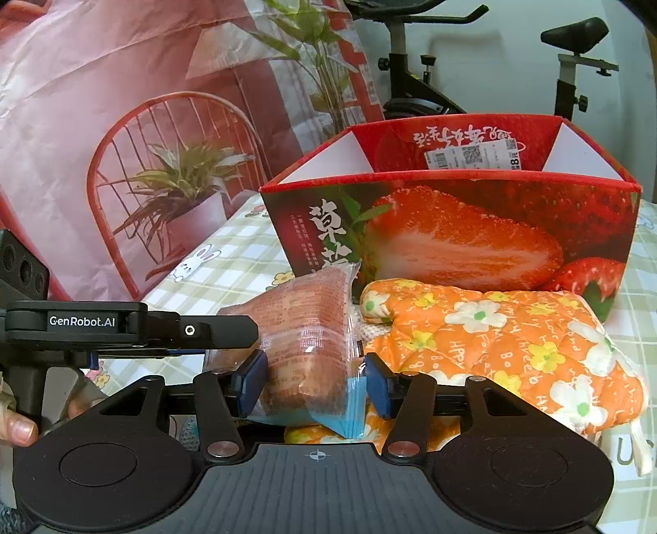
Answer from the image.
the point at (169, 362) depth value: 31.4 centimetres
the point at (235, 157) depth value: 62.6 centimetres
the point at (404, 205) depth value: 20.0 centimetres
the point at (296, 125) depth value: 71.2 centimetres
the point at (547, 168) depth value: 27.5 centimetres
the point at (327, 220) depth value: 24.2 centimetres
